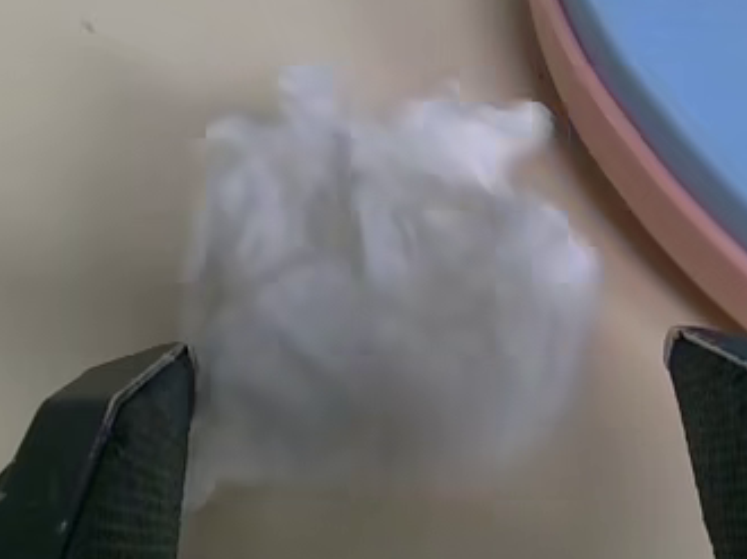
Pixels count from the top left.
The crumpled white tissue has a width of 5.0cm.
